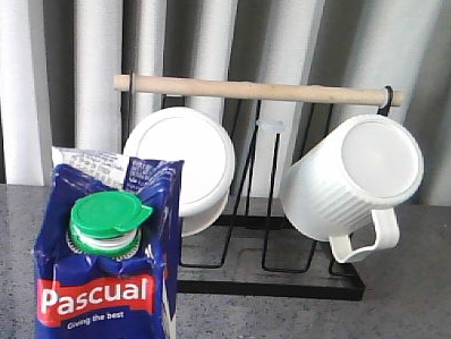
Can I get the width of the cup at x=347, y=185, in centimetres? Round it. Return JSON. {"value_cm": 12}
